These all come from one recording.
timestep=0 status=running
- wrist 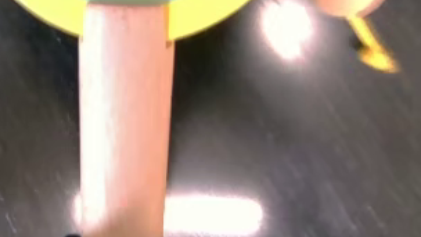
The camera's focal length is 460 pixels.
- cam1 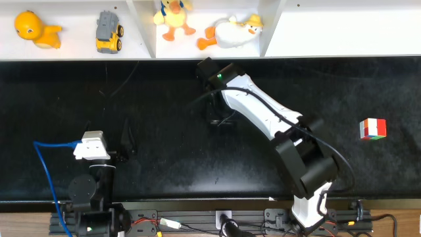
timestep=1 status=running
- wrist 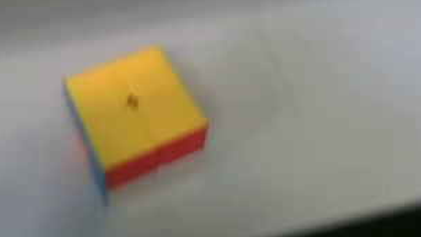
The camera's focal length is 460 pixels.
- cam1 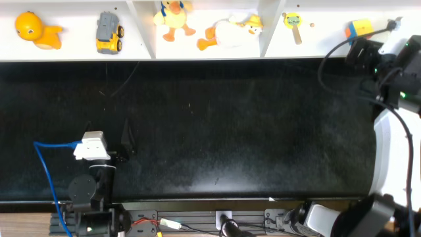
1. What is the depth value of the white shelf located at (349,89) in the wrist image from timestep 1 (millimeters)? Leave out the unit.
291
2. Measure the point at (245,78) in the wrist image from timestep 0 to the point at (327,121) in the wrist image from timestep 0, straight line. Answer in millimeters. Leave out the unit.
20
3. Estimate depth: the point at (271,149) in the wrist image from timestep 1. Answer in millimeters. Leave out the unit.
260
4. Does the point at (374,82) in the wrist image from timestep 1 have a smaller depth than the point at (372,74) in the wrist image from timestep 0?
nope
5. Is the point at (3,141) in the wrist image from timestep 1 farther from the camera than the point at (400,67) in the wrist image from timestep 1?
nope
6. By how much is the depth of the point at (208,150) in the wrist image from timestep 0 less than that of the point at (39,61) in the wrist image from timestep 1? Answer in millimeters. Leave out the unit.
171
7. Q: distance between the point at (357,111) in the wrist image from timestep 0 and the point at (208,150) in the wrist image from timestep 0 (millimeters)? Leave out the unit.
31
